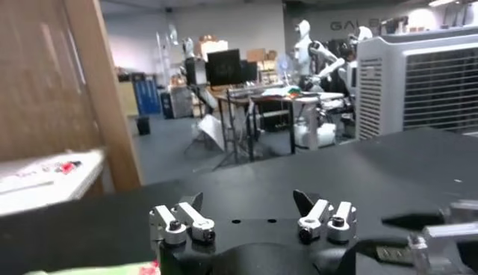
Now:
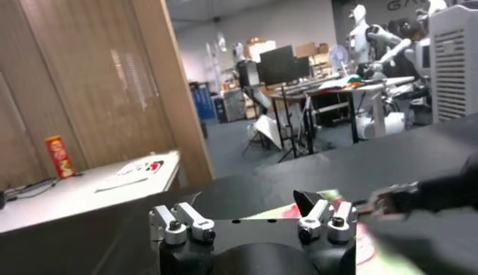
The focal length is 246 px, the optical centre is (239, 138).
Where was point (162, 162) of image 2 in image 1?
[78, 163]
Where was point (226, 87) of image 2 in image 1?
[174, 82]
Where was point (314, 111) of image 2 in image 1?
[258, 115]
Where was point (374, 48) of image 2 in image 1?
[315, 62]
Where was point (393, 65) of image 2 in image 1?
[329, 80]
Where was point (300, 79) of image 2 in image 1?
[247, 83]
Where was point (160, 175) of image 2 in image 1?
[72, 178]
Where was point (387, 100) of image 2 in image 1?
[321, 112]
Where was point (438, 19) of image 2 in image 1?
[363, 47]
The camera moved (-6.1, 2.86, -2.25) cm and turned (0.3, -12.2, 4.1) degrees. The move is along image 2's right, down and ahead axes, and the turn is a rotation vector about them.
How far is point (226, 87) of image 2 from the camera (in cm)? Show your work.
Same point in image 1: (174, 82)
Lens distortion: small
With the camera's turn undone = (174, 82) rotated by (-0.3, 12.2, -4.1) degrees = (224, 88)
Shift in x = 224 - 226 = -2 px, too small to triangulate
Estimated depth ≈ 666.8 cm
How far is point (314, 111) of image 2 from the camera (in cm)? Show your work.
Same point in image 1: (258, 115)
Lens distortion: small
With the camera's turn undone = (258, 115) rotated by (-0.3, 12.2, -4.1) degrees = (311, 112)
Shift in x = 311 - 314 = -3 px, too small to triangulate
Estimated depth ≈ 424.3 cm
